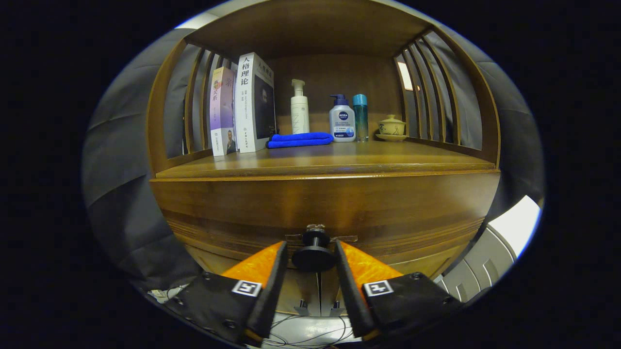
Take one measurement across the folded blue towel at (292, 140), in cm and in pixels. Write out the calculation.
True size ≈ 13.3 cm
Edges: (268, 142), (333, 137)
Size in the image = sqrt((333 - 268)^2 + (142 - 137)^2) = 65 px
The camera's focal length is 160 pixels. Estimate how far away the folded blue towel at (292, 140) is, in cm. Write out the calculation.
Distance = focal length * true size / size in the image = 160 * 13.3 / 65 = 32.7 cm
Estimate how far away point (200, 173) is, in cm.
15.3
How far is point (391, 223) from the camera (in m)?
0.15
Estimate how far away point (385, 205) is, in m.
0.14
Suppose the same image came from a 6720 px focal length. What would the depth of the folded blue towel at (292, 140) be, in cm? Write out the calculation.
Distance = focal length * true size / size in the image = 6720 * 13.3 / 65 = 1375.0 cm
